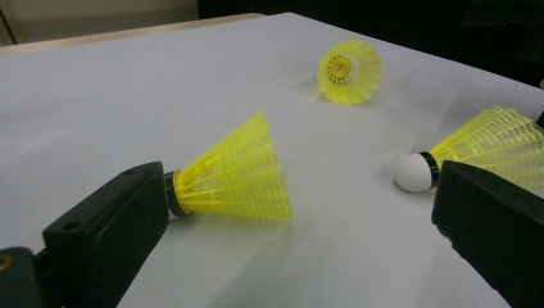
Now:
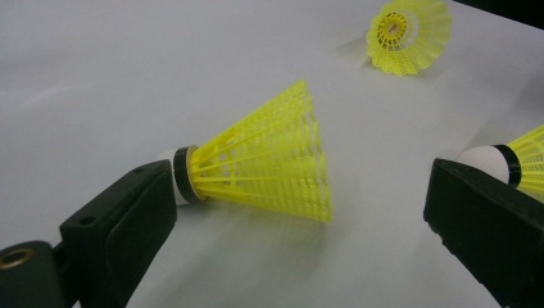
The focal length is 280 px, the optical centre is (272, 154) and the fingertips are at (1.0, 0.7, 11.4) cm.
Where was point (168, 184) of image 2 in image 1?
[159, 187]
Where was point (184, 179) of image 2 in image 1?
[172, 196]
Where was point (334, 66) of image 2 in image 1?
[293, 101]
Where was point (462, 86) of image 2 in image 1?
[399, 110]
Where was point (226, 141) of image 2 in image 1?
[205, 163]
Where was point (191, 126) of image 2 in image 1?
[174, 157]
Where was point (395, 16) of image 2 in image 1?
[340, 58]
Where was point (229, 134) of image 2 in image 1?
[206, 157]
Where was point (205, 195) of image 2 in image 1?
[190, 209]
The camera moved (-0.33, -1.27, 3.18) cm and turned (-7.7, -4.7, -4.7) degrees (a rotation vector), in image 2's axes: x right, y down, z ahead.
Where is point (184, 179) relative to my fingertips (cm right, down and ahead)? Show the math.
Match in image 1: (172, 196)
Lens distortion: small
With the camera's turn undone = (172, 196) rotated by (7.7, 4.7, 4.7) degrees = (197, 150)
Parallax in y = 150 - 179 = -29 px
Pixels from centre = 150 - 154 = -4 px
Depth = (focal length * move down - pixels from centre * move ahead) / parallax = (280 * (-1.27) - (-4) * 3.18) / (-29) = (-355.6 - (-12.72)) / (-29) = -342.88 / (-29) = 11.8 cm
Right of the camera = (x - centre x) * depth / focal length = (184 - 272) * 11.8 / 280 = -3.7 cm
Down from the camera = (y - centre y) * depth / focal length = (179 - 154) * 11.8 / 280 = 1.1 cm
From the fingertips = (right, down, depth) - fingertips = (-3.7, 1.1, 11.8) - (1.0, 0.7, 11.4) = (-4.7, 0.4, 0.4) cm
Between the fingers? maybe
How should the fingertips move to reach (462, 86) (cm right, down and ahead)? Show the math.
Match in image 1: (399, 110)
Lens distortion: small
With the camera's turn undone = (399, 110) rotated by (7.7, 4.7, 4.7) degrees = (437, 80)
Parallax in x = 437 - 462 = -25 px
Pixels from centre = 437 - 272 = 165 px
Depth = (focal length * move right - pixels from centre * move ahead) / parallax = (280 * (-0.33) - 165 * 3.18) / (-25) = (-92.4 - 524.7) / (-25) = -617.1 / (-25) = 24.7 cm
Right of the camera ≈ 17.0 cm
Down from the camera ≈ -6.1 cm
From the fingertips = (right, down, depth) - fingertips = (17.0, -6.1, 24.7) - (1.0, 0.7, 11.4) = (16.0, -6.8, 13.3) cm
Between the fingers? no
